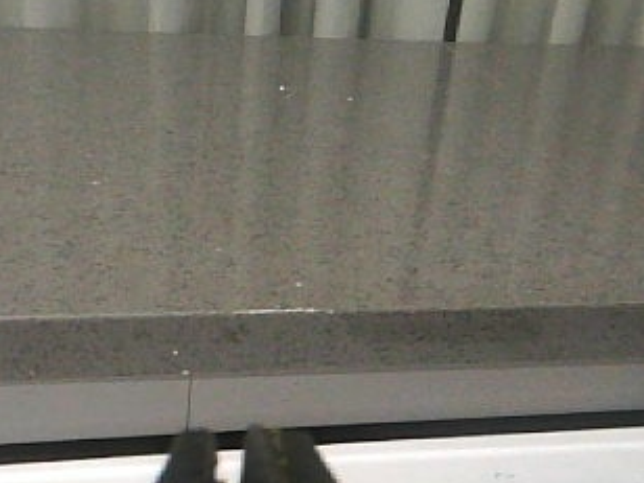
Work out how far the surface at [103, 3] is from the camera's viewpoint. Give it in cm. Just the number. 114.4
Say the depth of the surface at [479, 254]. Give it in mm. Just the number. 666
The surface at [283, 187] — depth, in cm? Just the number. 73.8
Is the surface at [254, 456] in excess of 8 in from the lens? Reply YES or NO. NO
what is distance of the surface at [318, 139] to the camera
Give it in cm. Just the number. 84.4
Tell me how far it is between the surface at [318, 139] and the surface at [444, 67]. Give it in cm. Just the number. 31.4
